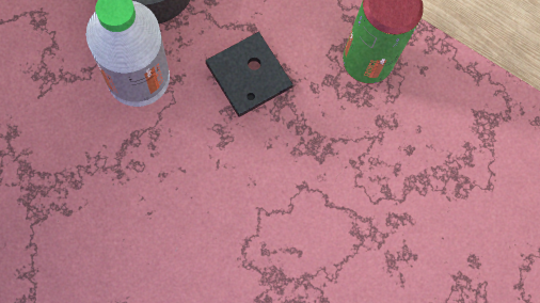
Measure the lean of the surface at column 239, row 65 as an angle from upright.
~90 degrees

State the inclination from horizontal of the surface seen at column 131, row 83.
~90 degrees

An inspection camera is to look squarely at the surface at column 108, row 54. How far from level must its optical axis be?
~30 degrees

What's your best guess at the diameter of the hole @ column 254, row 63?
~14 millimetres

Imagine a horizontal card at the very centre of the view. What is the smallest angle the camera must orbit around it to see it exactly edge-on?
~75 degrees

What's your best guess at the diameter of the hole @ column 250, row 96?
~8 millimetres

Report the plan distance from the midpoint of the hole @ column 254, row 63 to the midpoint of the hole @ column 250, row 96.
~35 millimetres

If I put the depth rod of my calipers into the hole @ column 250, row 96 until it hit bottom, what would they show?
~8 millimetres

